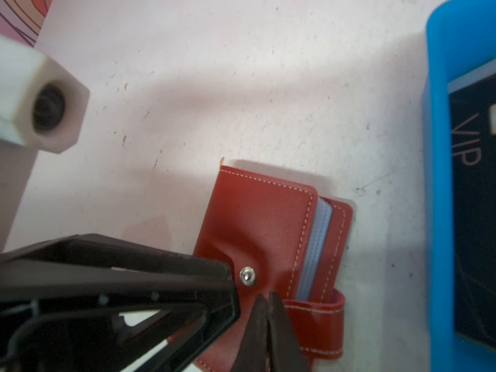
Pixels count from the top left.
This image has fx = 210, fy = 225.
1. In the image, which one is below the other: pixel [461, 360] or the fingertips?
Pixel [461, 360].
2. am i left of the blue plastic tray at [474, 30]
Yes.
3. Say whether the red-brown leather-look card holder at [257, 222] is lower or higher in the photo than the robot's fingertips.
Higher.
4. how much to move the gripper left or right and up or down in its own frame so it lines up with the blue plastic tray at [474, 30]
Right by 8.1 centimeters; up by 10.1 centimeters.
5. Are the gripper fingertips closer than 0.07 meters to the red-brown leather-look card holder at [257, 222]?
Yes.
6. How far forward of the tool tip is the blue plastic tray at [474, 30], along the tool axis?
~3.3 centimeters.
